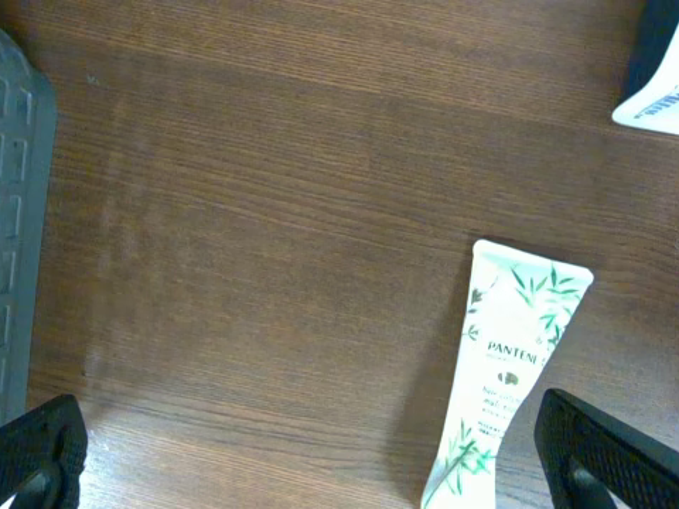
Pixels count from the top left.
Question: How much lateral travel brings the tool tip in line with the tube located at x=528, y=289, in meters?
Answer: Looks like 0.138 m right.

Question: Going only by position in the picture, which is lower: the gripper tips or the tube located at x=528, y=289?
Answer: In the picture, the gripper tips appear lower than the tube located at x=528, y=289.

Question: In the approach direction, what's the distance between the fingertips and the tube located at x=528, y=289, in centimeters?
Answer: That'd be 18.5 cm.

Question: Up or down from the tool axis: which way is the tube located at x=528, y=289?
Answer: It's down.

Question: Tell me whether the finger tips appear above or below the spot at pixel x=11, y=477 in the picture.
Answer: In the picture, the finger tips are above the spot at pixel x=11, y=477.

